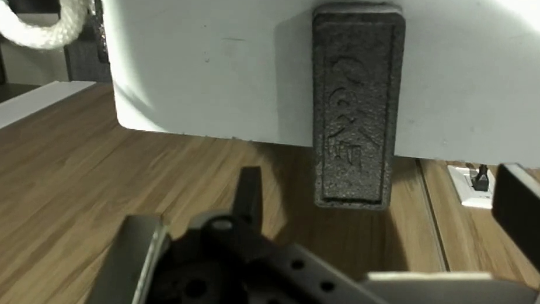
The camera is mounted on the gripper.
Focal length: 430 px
Along the camera's viewing axis, the white table at <192, 66> is 28.4 cm out.
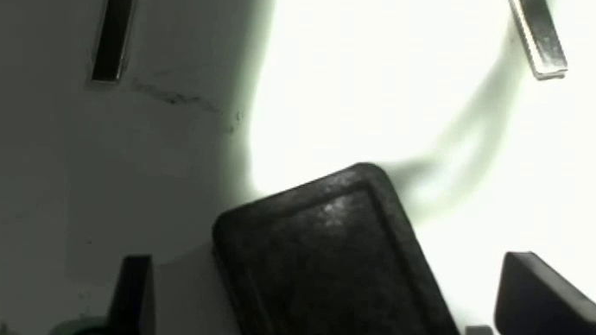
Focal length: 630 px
Along the camera's viewing axis, the eraser at <337, 281> is 18.2 cm out.
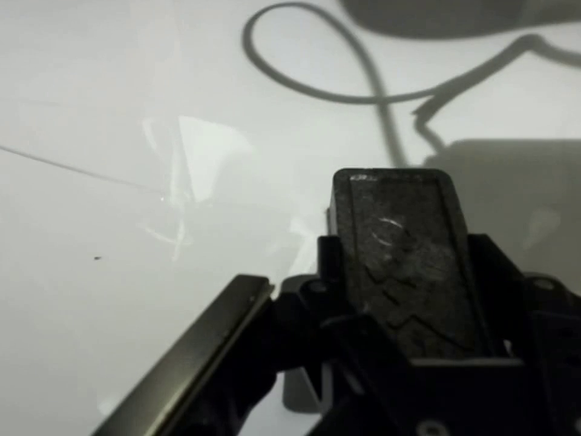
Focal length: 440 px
Along the camera's viewing axis, the eraser at <398, 242> is 15.5 cm out.
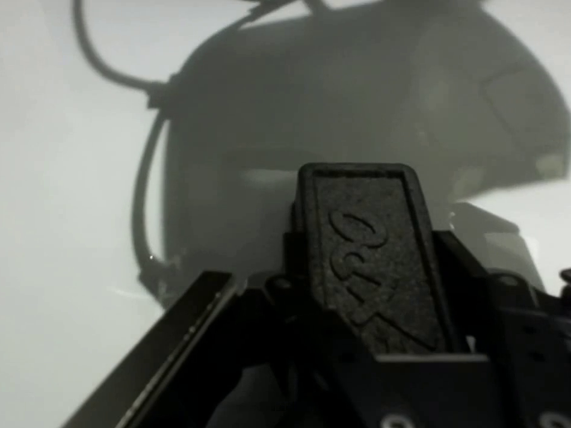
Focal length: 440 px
Along the camera's viewing axis, the eraser at <366, 201> is 17.2 cm out.
